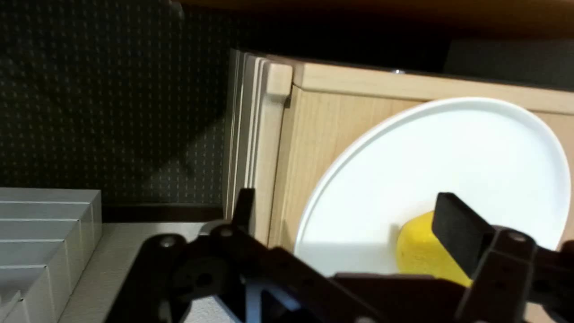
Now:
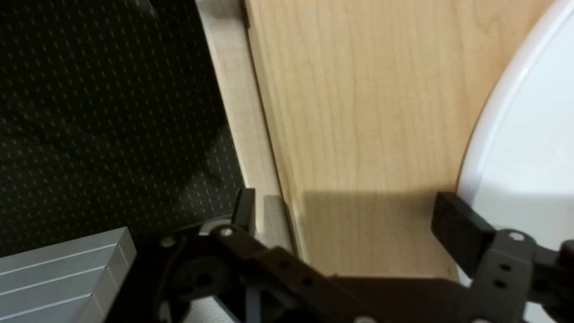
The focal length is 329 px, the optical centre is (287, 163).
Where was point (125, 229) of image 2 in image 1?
[98, 192]
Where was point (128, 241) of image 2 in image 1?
[98, 202]
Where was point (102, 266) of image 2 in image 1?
[74, 219]
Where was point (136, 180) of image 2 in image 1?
[117, 150]
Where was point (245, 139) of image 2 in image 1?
[263, 164]
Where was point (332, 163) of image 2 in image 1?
[310, 192]
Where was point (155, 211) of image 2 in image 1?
[124, 182]
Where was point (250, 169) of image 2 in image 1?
[260, 181]
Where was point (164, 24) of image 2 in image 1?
[187, 26]
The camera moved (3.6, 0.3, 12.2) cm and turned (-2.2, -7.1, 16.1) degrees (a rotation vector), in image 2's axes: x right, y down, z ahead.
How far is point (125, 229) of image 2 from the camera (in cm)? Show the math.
In image 1: (98, 192)
Lens distortion: small
Without the rotation = (98, 192) rotated by (2.2, 7.1, -16.1) degrees = (162, 221)
Shift in x = 162 - 125 = 37 px
Pixels from centre = 162 - 287 = -125 px
Depth = (focal length · move right - pixels from centre · move ahead) / shift = (329 · 3.6 - (-125) · 12.2) / 37 = (1184.4 - (-1525)) / 37 = 2709.4 / 37 = 73.2 cm
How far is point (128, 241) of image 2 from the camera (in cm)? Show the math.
In image 1: (98, 202)
Lens distortion: small
Without the rotation = (98, 202) rotated by (2.2, 7.1, -16.1) degrees = (164, 230)
Shift in x = 164 - 128 = 36 px
Pixels from centre = 164 - 287 = -123 px
Depth = (focal length · move right - pixels from centre · move ahead) / shift = (329 · 3.6 - (-123) · 12.2) / 36 = (1184.4 - (-1500.6)) / 36 = 2685 / 36 = 74.6 cm
